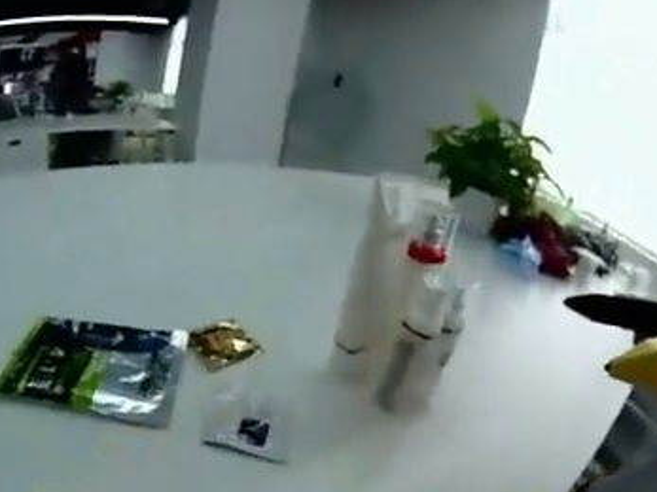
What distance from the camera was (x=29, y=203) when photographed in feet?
2.042

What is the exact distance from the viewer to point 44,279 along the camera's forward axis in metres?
0.390

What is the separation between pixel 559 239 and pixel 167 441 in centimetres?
112.4

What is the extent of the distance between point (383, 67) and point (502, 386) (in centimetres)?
297.0

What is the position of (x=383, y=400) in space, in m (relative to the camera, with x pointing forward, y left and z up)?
(0.332, -0.051, -0.133)

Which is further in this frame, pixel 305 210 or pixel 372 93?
pixel 372 93

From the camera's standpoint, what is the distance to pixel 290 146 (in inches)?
143.35

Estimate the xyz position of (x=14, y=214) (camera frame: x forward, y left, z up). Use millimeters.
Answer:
(563, 554, 91)

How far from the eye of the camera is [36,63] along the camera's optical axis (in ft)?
10.865

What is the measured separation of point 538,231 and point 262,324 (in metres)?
0.879

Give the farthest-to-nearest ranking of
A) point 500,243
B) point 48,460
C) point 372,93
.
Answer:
point 372,93, point 500,243, point 48,460

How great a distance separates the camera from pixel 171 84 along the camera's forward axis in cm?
441.0

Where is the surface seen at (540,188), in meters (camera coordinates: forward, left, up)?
(1.006, -0.591, 0.188)

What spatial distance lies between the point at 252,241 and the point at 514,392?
43.7cm

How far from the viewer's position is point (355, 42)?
3.068m

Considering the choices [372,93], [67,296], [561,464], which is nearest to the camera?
[561,464]

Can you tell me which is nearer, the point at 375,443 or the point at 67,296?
the point at 375,443

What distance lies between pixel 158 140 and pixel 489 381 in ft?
10.135

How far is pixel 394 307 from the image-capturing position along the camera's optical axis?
351 millimetres

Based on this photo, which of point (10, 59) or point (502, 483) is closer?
point (502, 483)

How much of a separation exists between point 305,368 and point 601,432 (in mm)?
375

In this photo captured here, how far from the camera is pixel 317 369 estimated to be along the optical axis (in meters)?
0.358

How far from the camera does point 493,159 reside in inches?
38.15
